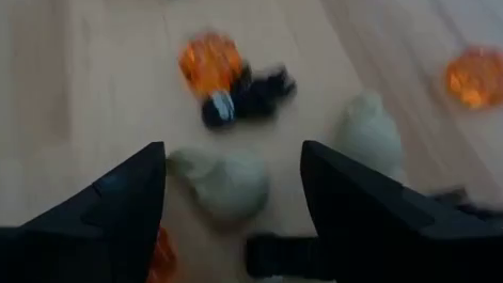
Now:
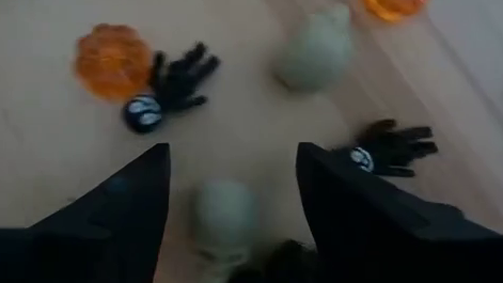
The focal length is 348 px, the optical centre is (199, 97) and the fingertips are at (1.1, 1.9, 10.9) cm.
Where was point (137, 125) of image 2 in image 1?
[211, 119]
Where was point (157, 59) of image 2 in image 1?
[244, 70]
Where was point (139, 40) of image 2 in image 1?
[234, 46]
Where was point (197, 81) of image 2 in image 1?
[272, 97]
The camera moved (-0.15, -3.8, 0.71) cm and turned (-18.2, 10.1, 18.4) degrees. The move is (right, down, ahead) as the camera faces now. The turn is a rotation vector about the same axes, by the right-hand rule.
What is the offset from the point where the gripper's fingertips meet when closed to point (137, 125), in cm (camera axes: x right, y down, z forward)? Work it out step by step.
Same point in image 1: (211, 119)
Lens distortion: small
Corrected for the turn = (211, 119) rotated by (18.2, -10.1, -18.4) degrees = (138, 13)
Shift in y = 13 - 125 = -112 px
Pixels from centre = 13 - 97 = -84 px
Depth = (focal length * move down - pixels from centre * move ahead) / shift = (348 * (-3.8) - (-84) * 0.71) / (-112) = (-1322.4 - (-59.64)) / (-112) = -1262.76 / (-112) = 11.3 cm
Right of the camera = (x - centre x) * depth / focal length = (137 - 199) * 11.3 / 348 = -2.0 cm
Down from the camera = (y - centre y) * depth / focal length = (125 - 97) * 11.3 / 348 = 0.9 cm
From the fingertips = (right, down, depth) - fingertips = (-2.0, 0.9, 11.3) - (1.1, 1.9, 10.9) = (-3.1, -1.0, 0.4) cm
Between the fingers? maybe
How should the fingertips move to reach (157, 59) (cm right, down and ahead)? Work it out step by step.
Same point in image 1: (244, 70)
Lens distortion: small
Corrected for the turn = (244, 70) rotated by (18.2, -10.1, -18.4) degrees = (154, -50)
Shift in y = -50 - 59 = -109 px
Pixels from centre = -50 - 97 = -147 px
Depth = (focal length * move down - pixels from centre * move ahead) / shift = (348 * (-3.8) - (-147) * 0.71) / (-109) = (-1322.4 - (-104.37)) / (-109) = -1218.03 / (-109) = 11.2 cm
Right of the camera = (x - centre x) * depth / focal length = (157 - 199) * 11.2 / 348 = -1.4 cm
Down from the camera = (y - centre y) * depth / focal length = (59 - 97) * 11.2 / 348 = -1.2 cm
From the fingertips = (right, down, depth) - fingertips = (-1.4, -1.2, 11.2) - (1.1, 1.9, 10.9) = (-2.5, -3.1, 0.3) cm
Between the fingers? no
